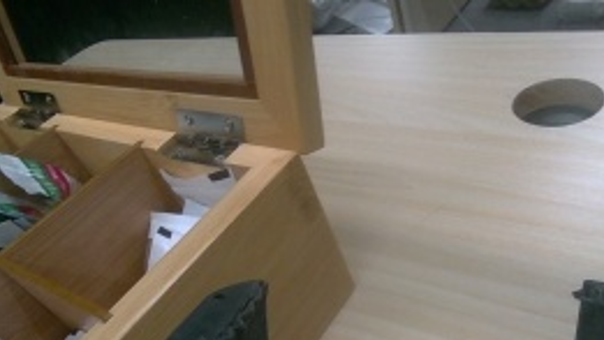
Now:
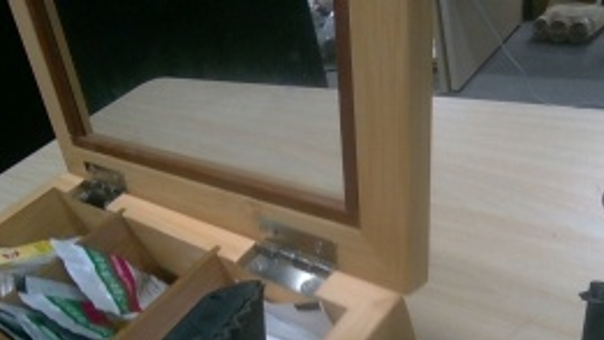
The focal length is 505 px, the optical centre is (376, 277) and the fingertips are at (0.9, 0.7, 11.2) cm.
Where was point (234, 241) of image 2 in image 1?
[156, 135]
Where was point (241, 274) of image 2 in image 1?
[164, 161]
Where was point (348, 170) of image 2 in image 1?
[242, 47]
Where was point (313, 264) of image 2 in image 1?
[224, 142]
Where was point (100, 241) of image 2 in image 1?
[35, 155]
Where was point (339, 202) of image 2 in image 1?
[239, 77]
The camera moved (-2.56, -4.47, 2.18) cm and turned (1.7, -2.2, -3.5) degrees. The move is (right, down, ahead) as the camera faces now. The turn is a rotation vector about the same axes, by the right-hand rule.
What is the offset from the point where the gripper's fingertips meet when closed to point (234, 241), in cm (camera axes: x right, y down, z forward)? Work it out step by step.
In image 1: (156, 135)
Lens distortion: small
Corrected for the turn = (156, 135) rotated by (-1.7, 2.2, 3.5) degrees = (189, 141)
Shift in y = 141 - 241 = -100 px
Pixels from centre = 141 - 277 = -136 px
Depth = (focal length * move down - pixels from centre * move ahead) / shift = (505 * (-4.47) - (-136) * 2.18) / (-100) = (-2257.35 - (-296.48)) / (-100) = -1960.87 / (-100) = 19.6 cm
Right of the camera = (x - centre x) * depth / focal length = (234 - 376) * 19.6 / 505 = -5.5 cm
Down from the camera = (y - centre y) * depth / focal length = (241 - 277) * 19.6 / 505 = -1.4 cm
Offset = (right, down, depth) - fingertips = (-5.5, -1.4, 19.6) - (0.9, 0.7, 11.2) = (-6.4, -2.1, 8.4) cm
Between the fingers? no
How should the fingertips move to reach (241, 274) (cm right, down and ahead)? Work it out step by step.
In image 1: (164, 161)
Lens distortion: small
Corrected for the turn = (164, 161) rotated by (-1.7, 2.2, 3.5) degrees = (195, 166)
Shift in y = 166 - 274 = -108 px
Pixels from centre = 166 - 277 = -111 px
Depth = (focal length * move down - pixels from centre * move ahead) / shift = (505 * (-4.47) - (-111) * 2.18) / (-108) = (-2257.35 - (-241.98)) / (-108) = -2015.37 / (-108) = 18.7 cm
Right of the camera = (x - centre x) * depth / focal length = (241 - 376) * 18.7 / 505 = -5.0 cm
Down from the camera = (y - centre y) * depth / focal length = (274 - 277) * 18.7 / 505 = -0.1 cm
Offset = (right, down, depth) - fingertips = (-5.0, -0.1, 18.7) - (0.9, 0.7, 11.2) = (-5.9, -0.8, 7.5) cm
Between the fingers? no
